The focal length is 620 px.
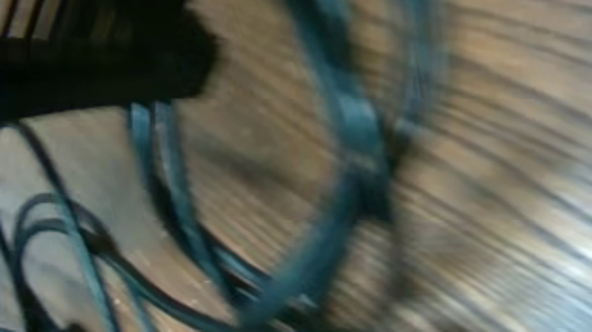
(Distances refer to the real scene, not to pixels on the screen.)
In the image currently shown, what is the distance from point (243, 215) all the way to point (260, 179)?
1.6 cm

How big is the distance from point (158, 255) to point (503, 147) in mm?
151

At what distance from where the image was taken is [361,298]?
20.1cm

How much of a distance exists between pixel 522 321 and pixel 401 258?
0.04 m

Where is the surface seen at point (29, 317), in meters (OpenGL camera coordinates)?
(-0.137, -0.078, -0.309)

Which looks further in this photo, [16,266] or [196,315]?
[16,266]

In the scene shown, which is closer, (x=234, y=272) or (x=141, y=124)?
(x=234, y=272)

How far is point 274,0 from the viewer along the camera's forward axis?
0.25 m

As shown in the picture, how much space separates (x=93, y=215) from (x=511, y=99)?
19.9cm

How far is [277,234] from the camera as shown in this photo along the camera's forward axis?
0.23m

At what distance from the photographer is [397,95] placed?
0.21m

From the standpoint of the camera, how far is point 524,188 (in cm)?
17.6

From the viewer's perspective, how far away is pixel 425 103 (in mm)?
200

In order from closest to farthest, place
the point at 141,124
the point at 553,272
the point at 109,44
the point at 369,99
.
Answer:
the point at 109,44
the point at 553,272
the point at 369,99
the point at 141,124

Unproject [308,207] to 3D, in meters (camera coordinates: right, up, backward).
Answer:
(0.004, -0.015, -0.220)

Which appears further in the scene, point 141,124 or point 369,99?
point 141,124

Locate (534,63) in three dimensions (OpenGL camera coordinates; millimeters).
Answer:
(69, 30, -182)

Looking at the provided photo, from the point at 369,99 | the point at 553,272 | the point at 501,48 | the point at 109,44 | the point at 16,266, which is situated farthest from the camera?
the point at 16,266

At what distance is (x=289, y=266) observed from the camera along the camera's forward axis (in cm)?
21.9

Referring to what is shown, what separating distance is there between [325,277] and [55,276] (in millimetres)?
162

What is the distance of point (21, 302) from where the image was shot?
0.32 metres

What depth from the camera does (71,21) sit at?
127mm

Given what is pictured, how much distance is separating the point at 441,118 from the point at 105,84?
107 mm
